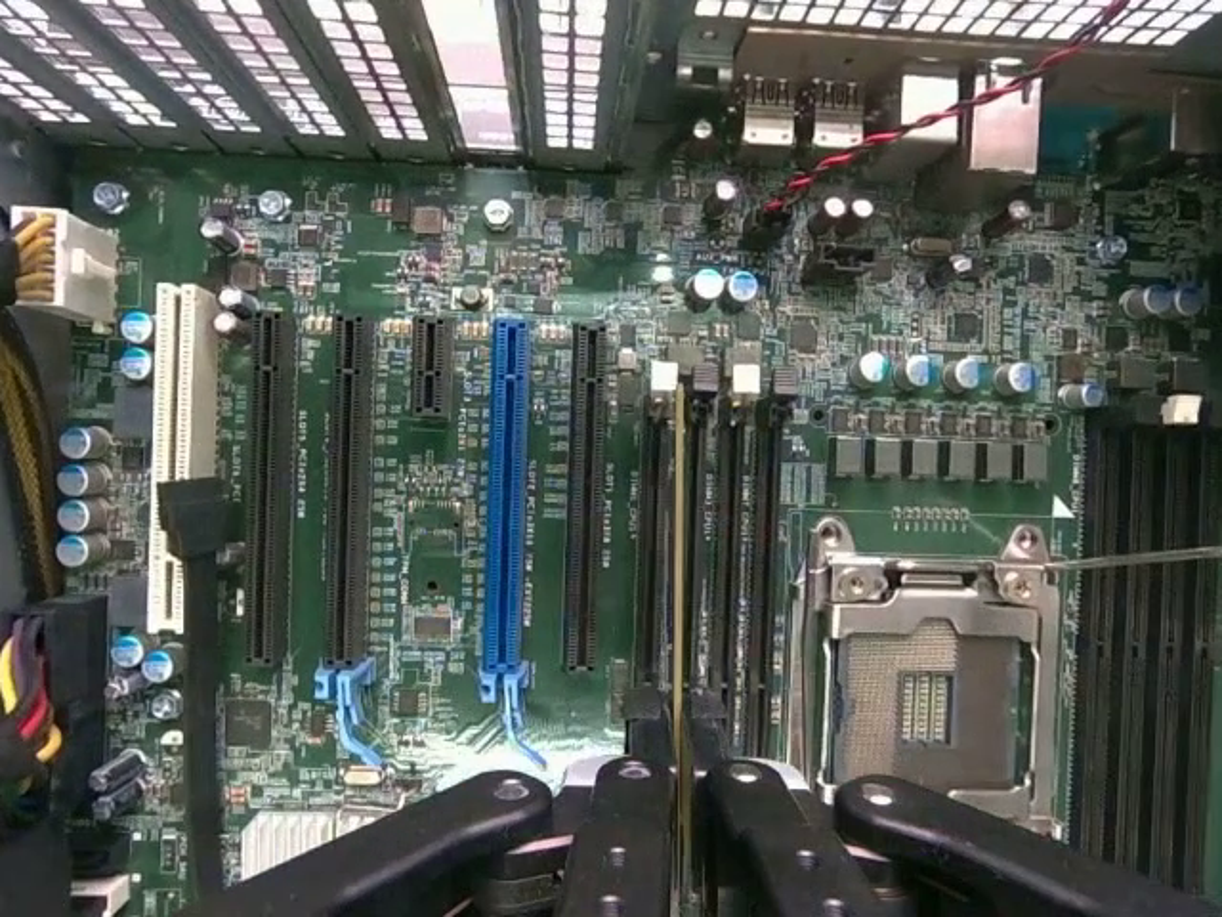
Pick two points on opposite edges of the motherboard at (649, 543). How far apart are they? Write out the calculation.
Actual span ≈ 27.6 cm
Endpoints: (66, 533), (1095, 551)
Span in the image = √((1095 − 66)² + (551 − 533)²) = 1029 px
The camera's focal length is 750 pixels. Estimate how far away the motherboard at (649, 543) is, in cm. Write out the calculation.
Depth = focal length × actual span / span in the image = 750 × 27.6 / 1029 = 20.1 cm
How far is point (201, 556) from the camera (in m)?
0.181
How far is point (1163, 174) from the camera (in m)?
0.202
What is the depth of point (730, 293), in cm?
19.7
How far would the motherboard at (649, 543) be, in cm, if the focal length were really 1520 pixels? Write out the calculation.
Depth = focal length × actual span / span in the image = 1520 × 27.6 / 1029 = 40.8 cm
